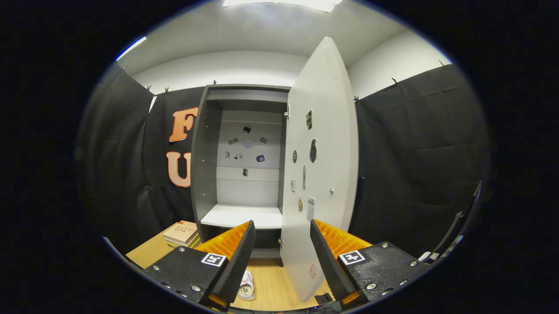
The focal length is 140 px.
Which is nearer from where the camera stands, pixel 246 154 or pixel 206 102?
pixel 206 102

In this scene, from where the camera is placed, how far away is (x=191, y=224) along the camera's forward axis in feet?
2.25

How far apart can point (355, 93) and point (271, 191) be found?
188.7 centimetres

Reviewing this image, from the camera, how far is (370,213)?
891 millimetres

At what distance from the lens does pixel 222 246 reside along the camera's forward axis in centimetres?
9.1

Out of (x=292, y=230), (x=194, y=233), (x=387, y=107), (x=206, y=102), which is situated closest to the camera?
(x=292, y=230)

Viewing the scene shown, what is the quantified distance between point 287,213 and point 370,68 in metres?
2.10

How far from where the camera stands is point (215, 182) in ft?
2.34

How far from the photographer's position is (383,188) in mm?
820

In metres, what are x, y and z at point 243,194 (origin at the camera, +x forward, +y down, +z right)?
(0.746, 0.198, -0.218)

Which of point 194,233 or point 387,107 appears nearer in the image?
point 194,233

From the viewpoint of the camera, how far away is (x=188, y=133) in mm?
862

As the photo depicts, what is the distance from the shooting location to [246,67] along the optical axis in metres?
1.27

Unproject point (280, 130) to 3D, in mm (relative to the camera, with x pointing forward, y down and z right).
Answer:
(802, -215, -13)

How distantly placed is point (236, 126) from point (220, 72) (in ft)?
3.71

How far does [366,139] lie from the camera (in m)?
1.03

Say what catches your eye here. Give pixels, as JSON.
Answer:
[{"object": "wooden floor", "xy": [275, 283]}]

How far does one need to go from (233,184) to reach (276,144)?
346 millimetres
